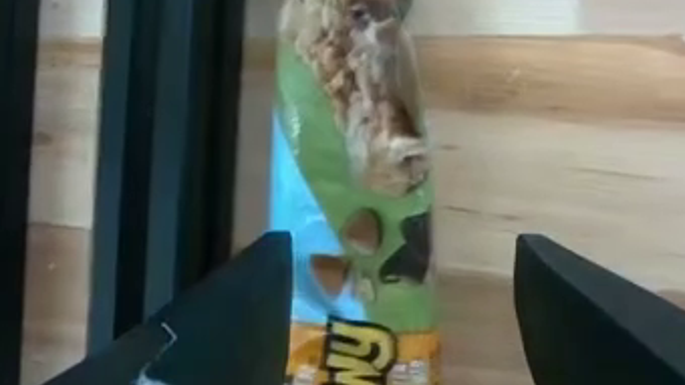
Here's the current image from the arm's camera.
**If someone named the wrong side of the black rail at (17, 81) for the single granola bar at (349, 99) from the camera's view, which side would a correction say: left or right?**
Right

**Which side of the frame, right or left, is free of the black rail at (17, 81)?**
Right

